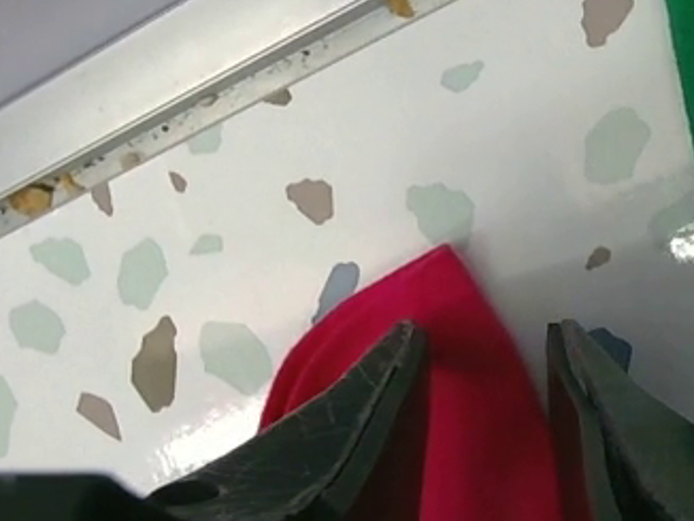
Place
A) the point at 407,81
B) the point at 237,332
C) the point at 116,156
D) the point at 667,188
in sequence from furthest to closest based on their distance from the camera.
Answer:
1. the point at 116,156
2. the point at 237,332
3. the point at 407,81
4. the point at 667,188

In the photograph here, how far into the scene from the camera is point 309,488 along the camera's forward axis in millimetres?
78

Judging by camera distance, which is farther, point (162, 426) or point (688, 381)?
point (162, 426)

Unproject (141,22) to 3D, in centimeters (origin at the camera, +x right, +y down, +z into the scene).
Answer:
(-4.7, -5.6, 20.5)

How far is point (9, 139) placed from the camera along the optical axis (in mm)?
226

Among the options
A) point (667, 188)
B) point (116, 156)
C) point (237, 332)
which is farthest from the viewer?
point (116, 156)

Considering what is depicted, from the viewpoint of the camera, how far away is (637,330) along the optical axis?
14.3cm

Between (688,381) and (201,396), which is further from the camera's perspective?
(201,396)

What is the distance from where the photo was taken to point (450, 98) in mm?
156

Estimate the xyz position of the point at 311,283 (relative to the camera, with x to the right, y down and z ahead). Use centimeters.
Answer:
(-0.7, 0.5, 17.2)

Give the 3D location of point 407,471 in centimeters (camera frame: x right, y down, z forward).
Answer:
(0.8, 2.8, 11.1)

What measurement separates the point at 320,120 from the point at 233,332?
1.89 inches

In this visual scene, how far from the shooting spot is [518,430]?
0.492 ft

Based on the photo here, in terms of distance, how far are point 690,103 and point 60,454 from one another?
0.516 feet

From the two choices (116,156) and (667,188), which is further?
(116,156)

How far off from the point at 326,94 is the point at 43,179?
93 millimetres

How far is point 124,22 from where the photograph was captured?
20.4 centimetres

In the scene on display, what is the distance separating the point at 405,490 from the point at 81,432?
114 millimetres

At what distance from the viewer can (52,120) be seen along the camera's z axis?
22.0cm

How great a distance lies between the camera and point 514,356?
0.493 ft

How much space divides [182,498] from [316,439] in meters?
0.020

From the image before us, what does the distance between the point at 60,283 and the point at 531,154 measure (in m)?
0.112

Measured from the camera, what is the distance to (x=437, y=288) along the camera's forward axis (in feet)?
0.504
